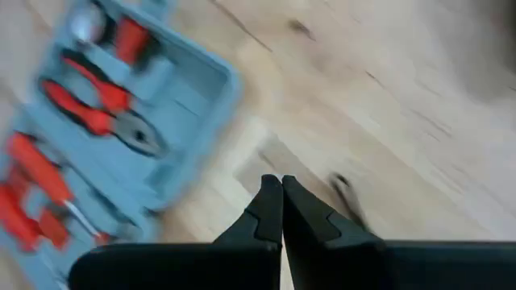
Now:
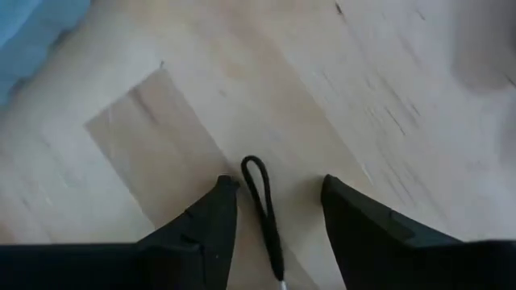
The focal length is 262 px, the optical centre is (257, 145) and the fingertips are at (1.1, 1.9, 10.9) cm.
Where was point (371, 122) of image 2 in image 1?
[419, 144]
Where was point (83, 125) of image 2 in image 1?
[232, 175]
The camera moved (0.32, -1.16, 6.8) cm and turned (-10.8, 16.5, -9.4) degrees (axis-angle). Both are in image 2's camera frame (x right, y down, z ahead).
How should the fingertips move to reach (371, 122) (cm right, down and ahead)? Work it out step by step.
In image 1: (419, 144)
Lens distortion: small
Without the rotation = (419, 144) rotated by (10.8, -16.5, 9.4) degrees = (332, 115)
Disparity in x = 332 - 371 = -39 px
Pixels from centre = 332 - 257 = 75 px
Depth = (focal length · move right - pixels from centre · move ahead) / disparity = (262 · 0.32 - 75 · 6.8) / (-39) = (83.84 - 510) / (-39) = -426.16 / (-39) = 10.9 cm
Right of the camera = (x - centre x) · depth / focal length = (371 - 257) · 10.9 / 262 = 4.7 cm
Down from the camera = (y - centre y) · depth / focal length = (122 - 145) · 10.9 / 262 = -1.0 cm
Offset = (right, down, depth) - fingertips = (4.7, -1.0, 10.9) - (1.1, 1.9, 10.9) = (3.6, -2.9, 0.0) cm
Between the fingers? no
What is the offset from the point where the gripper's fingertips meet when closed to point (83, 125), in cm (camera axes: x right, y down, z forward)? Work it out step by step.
In image 1: (232, 175)
Lens distortion: small
Without the rotation = (232, 175) rotated by (10.8, -16.5, 9.4) degrees = (151, 114)
Disparity in x = 151 - 83 = 68 px
Pixels from centre = 151 - 257 = -106 px
Depth = (focal length · move right - pixels from centre · move ahead) / disparity = (262 · 0.32 - (-106) · 6.8) / 68 = (83.84 - (-720.8)) / 68 = 804.64 / 68 = 11.8 cm
Right of the camera = (x - centre x) · depth / focal length = (83 - 257) · 11.8 / 262 = -7.8 cm
Down from the camera = (y - centre y) · depth / focal length = (125 - 145) · 11.8 / 262 = -0.9 cm
Offset = (right, down, depth) - fingertips = (-7.8, -0.9, 11.8) - (1.1, 1.9, 10.9) = (-8.9, -2.8, 0.9) cm
Between the fingers? no
